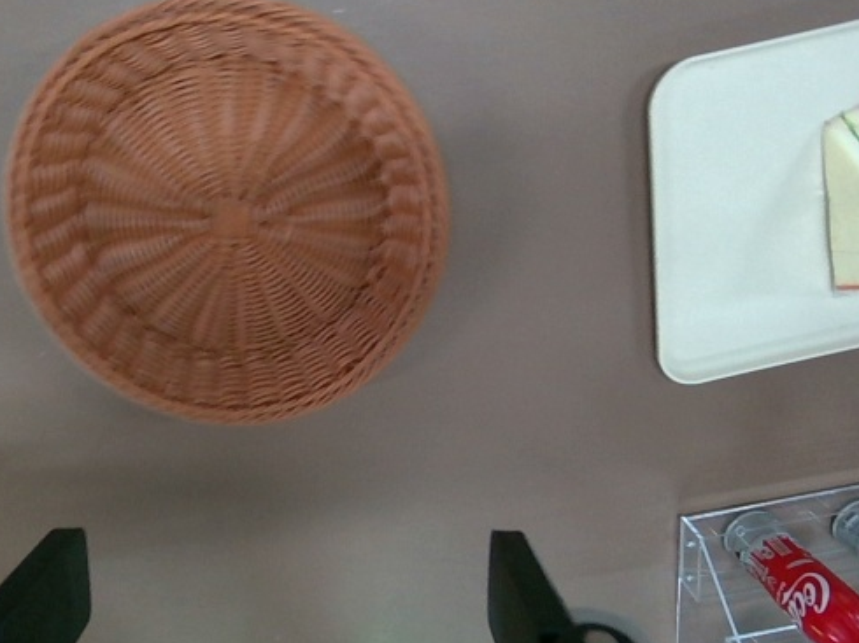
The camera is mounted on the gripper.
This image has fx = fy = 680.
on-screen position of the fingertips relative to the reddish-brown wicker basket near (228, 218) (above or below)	below
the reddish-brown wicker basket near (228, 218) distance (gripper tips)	360 mm
